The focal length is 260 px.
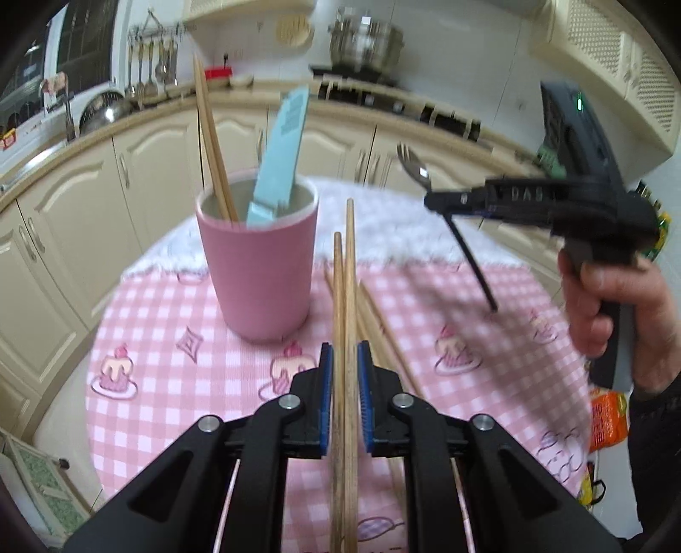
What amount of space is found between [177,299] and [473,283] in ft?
1.095

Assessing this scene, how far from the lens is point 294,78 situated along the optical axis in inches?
44.29

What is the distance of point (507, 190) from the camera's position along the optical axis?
0.129m

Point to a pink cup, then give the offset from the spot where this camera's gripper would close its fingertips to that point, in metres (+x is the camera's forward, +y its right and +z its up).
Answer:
(260, 272), offset (0.022, -0.050, 0.042)

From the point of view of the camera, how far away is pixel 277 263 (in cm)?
15.2

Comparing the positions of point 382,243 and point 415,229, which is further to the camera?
point 415,229

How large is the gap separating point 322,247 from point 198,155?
1112 millimetres

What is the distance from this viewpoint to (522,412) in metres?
0.182

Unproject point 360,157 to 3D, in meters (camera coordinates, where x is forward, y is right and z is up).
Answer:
(0.766, 0.056, 0.407)

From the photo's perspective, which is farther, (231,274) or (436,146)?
(436,146)

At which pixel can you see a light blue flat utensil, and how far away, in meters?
(281,149), 0.172 meters

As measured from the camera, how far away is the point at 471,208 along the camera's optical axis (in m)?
0.169

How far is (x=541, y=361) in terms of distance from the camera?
0.740 ft

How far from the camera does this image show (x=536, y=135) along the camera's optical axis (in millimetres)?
844

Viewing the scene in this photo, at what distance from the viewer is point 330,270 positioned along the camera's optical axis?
0.895 ft

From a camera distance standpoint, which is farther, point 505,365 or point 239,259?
point 505,365

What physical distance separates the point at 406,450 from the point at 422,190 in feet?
2.638

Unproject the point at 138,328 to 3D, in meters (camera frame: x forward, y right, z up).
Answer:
(0.184, -0.187, -0.040)

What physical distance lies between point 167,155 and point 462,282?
116.8 cm
